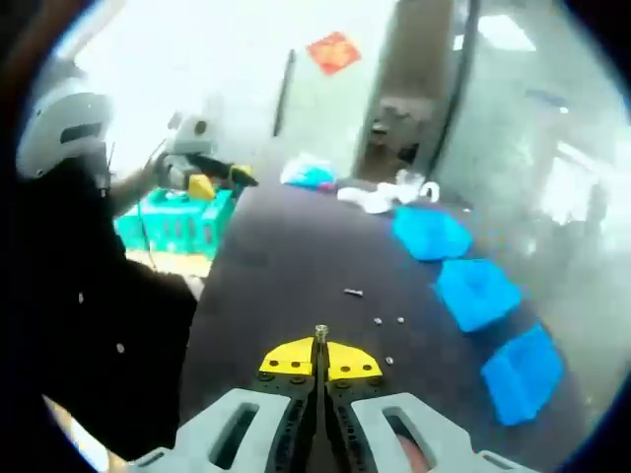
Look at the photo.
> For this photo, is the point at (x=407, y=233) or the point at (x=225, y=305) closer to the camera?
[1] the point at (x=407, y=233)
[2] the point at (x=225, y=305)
[2] the point at (x=225, y=305)
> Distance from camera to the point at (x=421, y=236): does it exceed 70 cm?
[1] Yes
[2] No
[2] No
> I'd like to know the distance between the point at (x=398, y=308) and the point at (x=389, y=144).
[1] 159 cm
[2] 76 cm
[1] 159 cm
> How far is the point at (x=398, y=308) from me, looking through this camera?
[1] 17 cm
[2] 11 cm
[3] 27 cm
[3] 27 cm
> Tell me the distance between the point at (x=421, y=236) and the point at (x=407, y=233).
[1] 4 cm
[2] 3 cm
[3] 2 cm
[1] 4 cm
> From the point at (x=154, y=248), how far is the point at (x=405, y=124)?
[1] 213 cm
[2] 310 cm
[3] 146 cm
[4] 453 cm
[1] 213 cm
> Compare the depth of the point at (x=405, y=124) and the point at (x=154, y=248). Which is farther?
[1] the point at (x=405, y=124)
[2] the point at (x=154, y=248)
[1] the point at (x=405, y=124)
